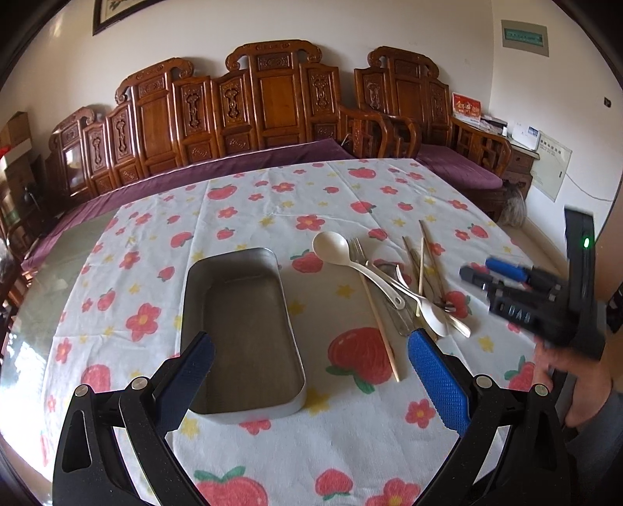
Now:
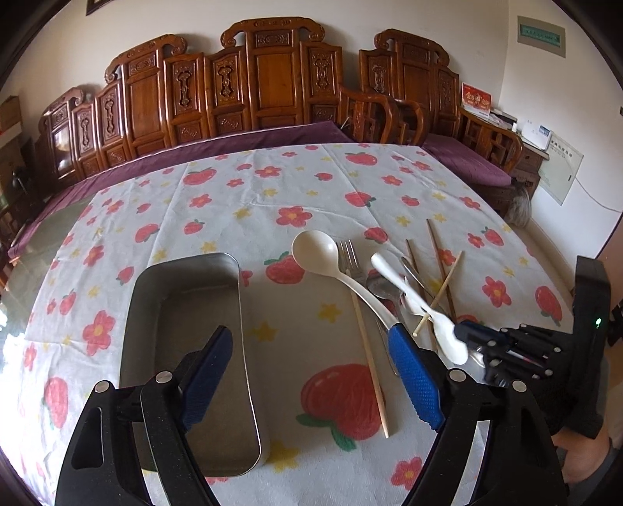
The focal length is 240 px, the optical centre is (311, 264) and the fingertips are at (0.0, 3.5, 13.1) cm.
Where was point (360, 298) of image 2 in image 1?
[368, 278]
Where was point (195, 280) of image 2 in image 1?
[237, 271]
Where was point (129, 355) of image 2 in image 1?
[186, 333]
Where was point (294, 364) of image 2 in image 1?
[321, 329]
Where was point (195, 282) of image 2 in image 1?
[237, 273]
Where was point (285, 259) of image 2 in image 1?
[307, 255]
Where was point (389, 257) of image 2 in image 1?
[389, 251]
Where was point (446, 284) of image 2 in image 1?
[435, 269]
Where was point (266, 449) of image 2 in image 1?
[302, 396]
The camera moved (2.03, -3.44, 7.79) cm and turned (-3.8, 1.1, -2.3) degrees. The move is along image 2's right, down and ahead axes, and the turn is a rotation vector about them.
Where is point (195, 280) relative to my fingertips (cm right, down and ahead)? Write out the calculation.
Same point in image 1: (237, 271)
Lens distortion: too large to triangulate
Estimated depth ~ 25.5 cm
Right of the camera ~ -13.4 cm
Down from the camera ~ 1.8 cm
Offset = (right, down, depth) - fingertips = (-13.4, 1.8, 25.5) - (0.0, 3.5, 13.1) = (-13.4, -1.7, 12.4) cm
Between the fingers? no
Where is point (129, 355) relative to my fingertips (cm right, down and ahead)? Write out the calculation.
Same point in image 1: (186, 333)
Lens distortion: too large to triangulate
Estimated depth ~ 16.7 cm
Right of the camera ~ -17.2 cm
Down from the camera ~ 8.6 cm
Offset = (right, down, depth) - fingertips = (-17.2, 8.6, 16.7) - (0.0, 3.5, 13.1) = (-17.2, 5.1, 3.6) cm
Between the fingers? no
